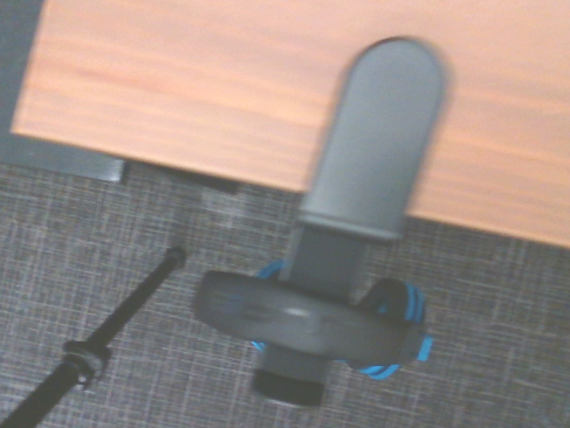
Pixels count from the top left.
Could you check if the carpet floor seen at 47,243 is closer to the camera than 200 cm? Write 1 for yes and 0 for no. 1
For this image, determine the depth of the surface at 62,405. 102.2 cm
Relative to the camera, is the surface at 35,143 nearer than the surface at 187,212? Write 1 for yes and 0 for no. 1
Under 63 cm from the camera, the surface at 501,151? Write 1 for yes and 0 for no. 1
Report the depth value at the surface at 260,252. 101.1 cm
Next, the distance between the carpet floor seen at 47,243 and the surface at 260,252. 30.7 cm
